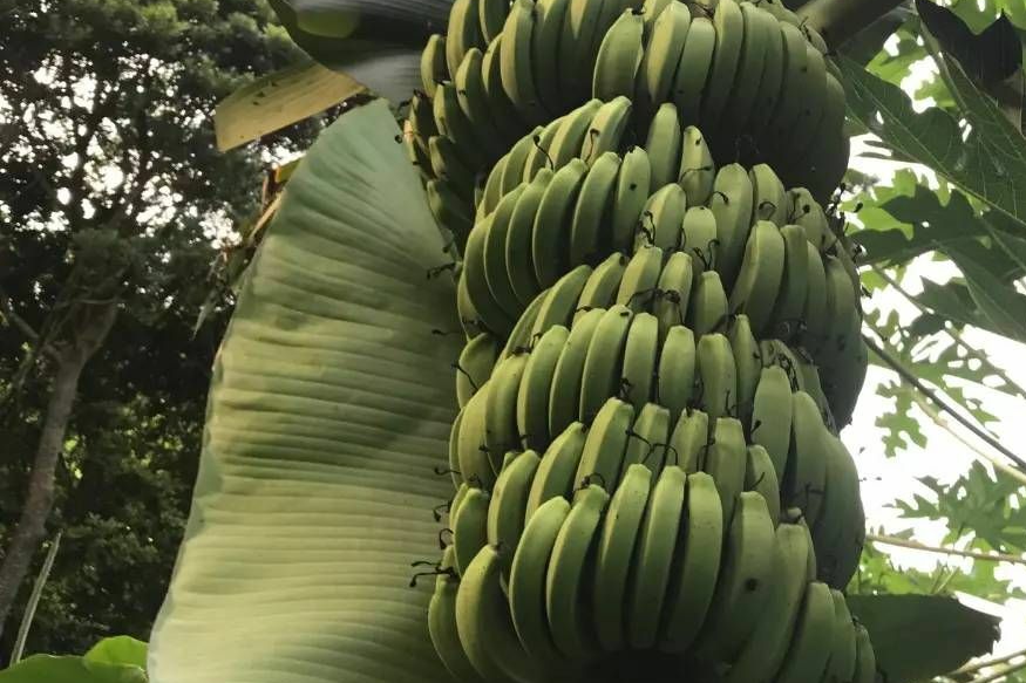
### which is nearer, the green banana at pixel (618, 555) or the thin twig at pixel (1013, 559)
the green banana

### Camera distance of the drooping leaf at pixel (919, 637)?
2.22 m

### Which one's further back, the spot at pixel (734, 38) or the spot at pixel (919, 234)?
the spot at pixel (919, 234)

